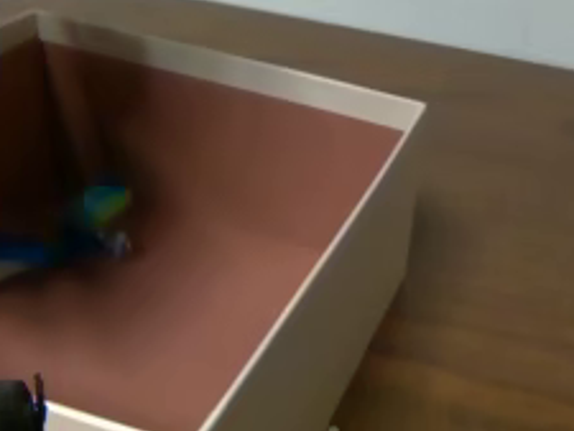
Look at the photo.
In this picture, how far from the camera is the spot at pixel <572, 335>? In mm, please. Answer in a sentence.
The camera is 352 millimeters from the spot at pixel <572, 335>.
I want the one farther from the camera, the spot at pixel <95, 182> or the spot at pixel <363, 24>. Answer in a sentence.
The spot at pixel <363, 24> is further away.
Which is closer: the spot at pixel <128, 220>, the spot at pixel <547, 123>? Tell me briefly.
The spot at pixel <128, 220>, by the look of it.
How far does the spot at pixel <572, 335> sit from the spot at pixel <519, 187>? In mm, please. Tell me briefly.
Estimated: 118 millimeters.
Can you tell how far the spot at pixel <330, 210> is from the camera? In mm, please. Tell me briefly.
388 millimeters, roughly.
distance from the spot at pixel <363, 24> to the spot at pixel <547, 123>? In mm, please. Tell me briefly.
Straight line: 173 millimeters.
